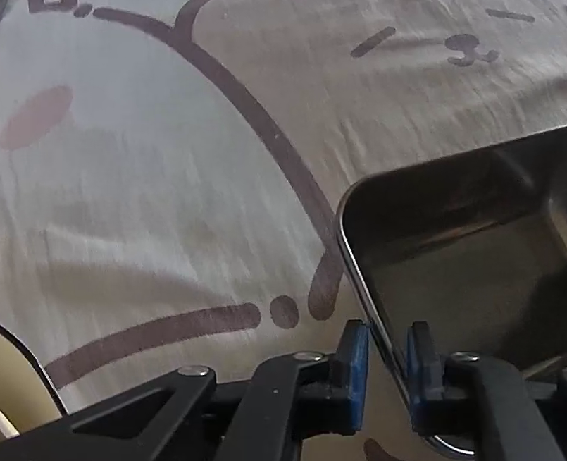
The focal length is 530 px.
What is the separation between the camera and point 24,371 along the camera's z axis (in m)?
0.166

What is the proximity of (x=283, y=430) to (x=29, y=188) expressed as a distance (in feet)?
0.733

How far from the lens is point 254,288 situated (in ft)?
0.740

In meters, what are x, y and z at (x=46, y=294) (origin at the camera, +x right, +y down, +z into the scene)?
(-0.111, 0.030, 0.225)

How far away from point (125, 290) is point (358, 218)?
11.0 centimetres

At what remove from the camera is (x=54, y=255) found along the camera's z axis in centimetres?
23.4

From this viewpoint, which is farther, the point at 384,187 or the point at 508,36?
the point at 508,36

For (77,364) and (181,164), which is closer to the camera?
(77,364)

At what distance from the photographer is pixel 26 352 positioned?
0.554ft

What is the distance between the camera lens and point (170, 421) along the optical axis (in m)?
0.079

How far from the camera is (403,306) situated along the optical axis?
0.192 m

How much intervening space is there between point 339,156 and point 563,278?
0.123 metres

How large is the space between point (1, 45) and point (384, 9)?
250 millimetres

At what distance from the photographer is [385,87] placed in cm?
27.9

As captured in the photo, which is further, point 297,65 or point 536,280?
point 297,65

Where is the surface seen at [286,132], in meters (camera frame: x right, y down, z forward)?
(0.001, -0.050, 0.265)

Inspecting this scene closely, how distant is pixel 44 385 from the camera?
0.165 metres

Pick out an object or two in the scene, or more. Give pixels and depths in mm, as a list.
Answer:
- counter [265,35]: 295 mm
- square steel tray [503,247]: 193 mm
